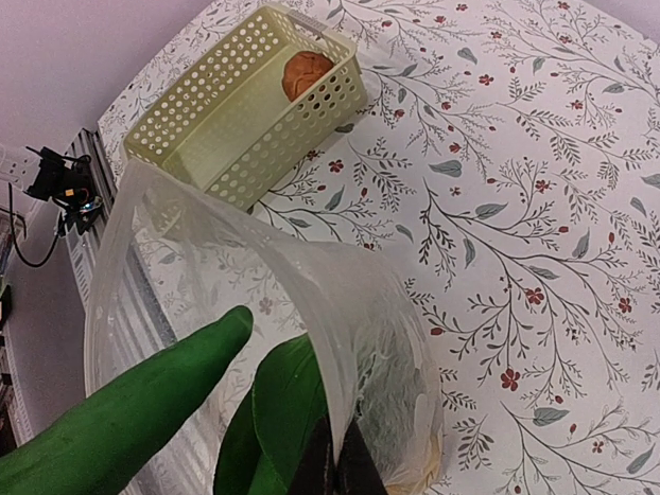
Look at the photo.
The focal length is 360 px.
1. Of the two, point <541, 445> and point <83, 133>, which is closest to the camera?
Point <541, 445>
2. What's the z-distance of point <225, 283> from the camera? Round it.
40cm
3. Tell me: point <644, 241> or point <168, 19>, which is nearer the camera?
Point <644, 241>
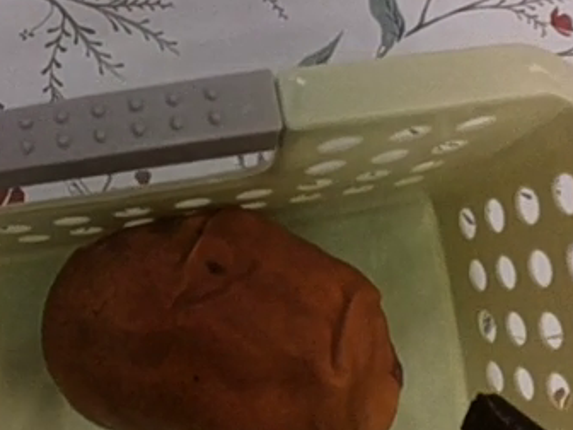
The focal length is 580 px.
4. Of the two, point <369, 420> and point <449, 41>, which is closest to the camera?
Point <369, 420>
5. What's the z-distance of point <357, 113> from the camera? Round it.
10cm
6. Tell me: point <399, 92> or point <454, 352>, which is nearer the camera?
Point <399, 92>
